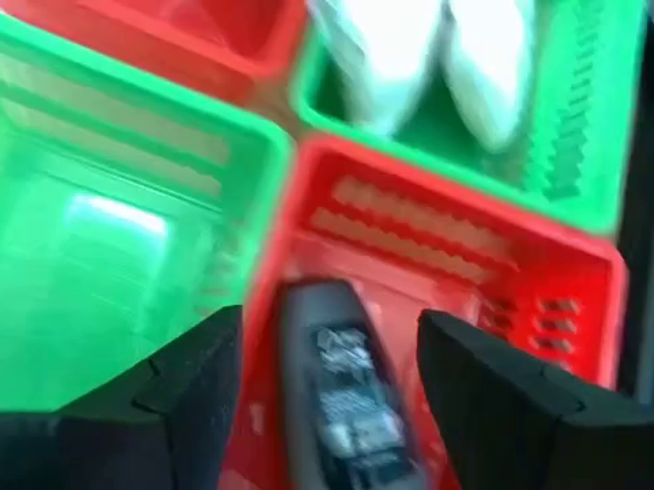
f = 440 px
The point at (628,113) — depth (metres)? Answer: It's roughly 0.167 m from the lens.
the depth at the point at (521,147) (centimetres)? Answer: 19.7 cm.
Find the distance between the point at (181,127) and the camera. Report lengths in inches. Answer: I'd say 5.0 in.
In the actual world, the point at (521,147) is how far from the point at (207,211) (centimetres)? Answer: ~13.5 cm
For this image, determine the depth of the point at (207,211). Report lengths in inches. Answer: 6.7 in from the camera.
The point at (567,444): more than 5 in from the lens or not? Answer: No
